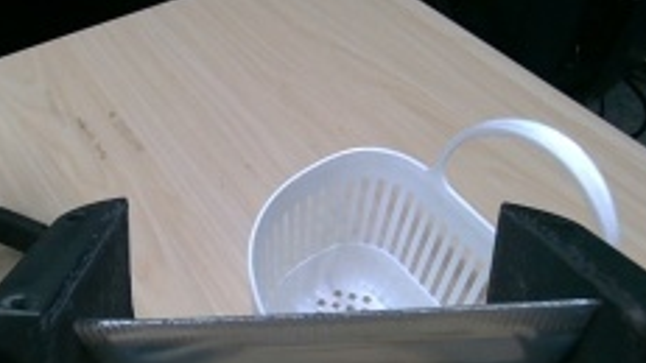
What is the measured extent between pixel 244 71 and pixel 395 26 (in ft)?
0.50

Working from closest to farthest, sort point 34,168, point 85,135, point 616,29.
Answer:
point 34,168 → point 85,135 → point 616,29

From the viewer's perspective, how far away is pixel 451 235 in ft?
0.98

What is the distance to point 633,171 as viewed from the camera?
18.19 inches

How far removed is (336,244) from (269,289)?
5.7 centimetres

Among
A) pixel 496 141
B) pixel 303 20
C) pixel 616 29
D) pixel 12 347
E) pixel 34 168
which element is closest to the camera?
pixel 12 347

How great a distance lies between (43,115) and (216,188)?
0.15 m

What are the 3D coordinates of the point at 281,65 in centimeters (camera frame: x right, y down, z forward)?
(-3.6, -9.6, 50.8)

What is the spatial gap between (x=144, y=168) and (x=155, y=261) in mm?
80

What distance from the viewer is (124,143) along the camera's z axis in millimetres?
432

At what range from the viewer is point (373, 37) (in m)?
0.55

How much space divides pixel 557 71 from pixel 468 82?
1.05 m

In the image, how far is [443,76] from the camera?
0.52 m

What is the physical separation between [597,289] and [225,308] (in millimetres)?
294

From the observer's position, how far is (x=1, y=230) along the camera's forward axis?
0.33 meters

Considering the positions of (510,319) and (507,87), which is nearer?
(510,319)

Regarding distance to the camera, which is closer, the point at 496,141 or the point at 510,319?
the point at 510,319

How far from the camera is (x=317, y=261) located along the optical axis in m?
0.35

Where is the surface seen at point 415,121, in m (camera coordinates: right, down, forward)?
(0.069, -0.046, 0.476)

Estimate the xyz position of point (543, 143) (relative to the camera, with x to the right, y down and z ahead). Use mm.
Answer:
(81, -14, 236)

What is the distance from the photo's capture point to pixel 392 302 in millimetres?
356

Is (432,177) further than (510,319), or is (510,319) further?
(432,177)

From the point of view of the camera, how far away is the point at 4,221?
12.96 inches
